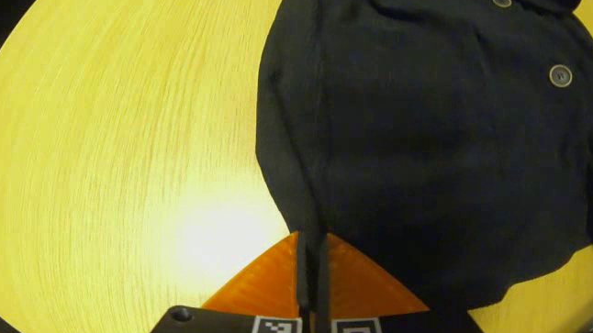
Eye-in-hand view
**Question:** the camera and point x=516, y=83 more than 8 cm apart? Write 1 for yes and 0 for no.
**Answer:** 1

**Question:** Relative to the camera, is point x=92, y=210 nearer than point x=217, y=22? Write 1 for yes and 0 for no.
**Answer:** 1

**Question:** What distance is point x=388, y=179 from the camera at?
**Answer:** about 14.5 cm

